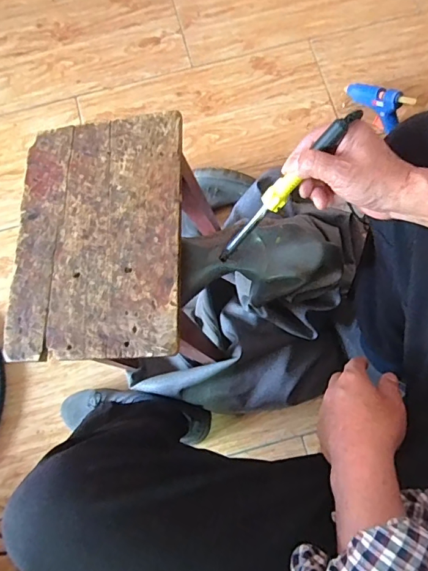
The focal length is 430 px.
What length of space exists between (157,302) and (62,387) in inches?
17.94

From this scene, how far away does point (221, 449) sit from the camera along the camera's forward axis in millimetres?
796

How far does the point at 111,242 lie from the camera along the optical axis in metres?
0.527

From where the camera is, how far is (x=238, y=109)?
0.981 metres

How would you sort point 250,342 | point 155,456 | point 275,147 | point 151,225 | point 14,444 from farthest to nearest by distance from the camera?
point 275,147 → point 14,444 → point 250,342 → point 151,225 → point 155,456

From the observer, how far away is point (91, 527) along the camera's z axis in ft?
1.093

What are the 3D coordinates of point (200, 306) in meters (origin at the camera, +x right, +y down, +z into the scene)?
(-0.024, 0.038, 0.768)

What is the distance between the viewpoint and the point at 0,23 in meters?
1.036

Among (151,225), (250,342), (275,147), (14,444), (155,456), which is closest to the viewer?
(155,456)

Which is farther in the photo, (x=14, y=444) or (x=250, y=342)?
(x=14, y=444)

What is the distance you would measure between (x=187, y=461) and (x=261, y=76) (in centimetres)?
89.5

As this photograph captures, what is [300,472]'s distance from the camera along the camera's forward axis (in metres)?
0.404

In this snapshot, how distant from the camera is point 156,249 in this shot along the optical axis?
1.681ft

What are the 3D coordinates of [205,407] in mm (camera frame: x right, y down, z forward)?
(-16, 215, 763)

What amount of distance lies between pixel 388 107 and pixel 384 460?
0.747 metres

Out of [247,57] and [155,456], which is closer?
[155,456]

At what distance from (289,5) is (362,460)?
1.071m

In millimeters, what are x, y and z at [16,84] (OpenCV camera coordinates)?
(-461, -469, 1006)

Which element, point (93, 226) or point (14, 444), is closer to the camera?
point (93, 226)

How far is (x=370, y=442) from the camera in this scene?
1.194ft

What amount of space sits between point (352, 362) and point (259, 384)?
12.80 inches

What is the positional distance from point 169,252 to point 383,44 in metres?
0.852

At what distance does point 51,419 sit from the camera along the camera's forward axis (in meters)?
0.834
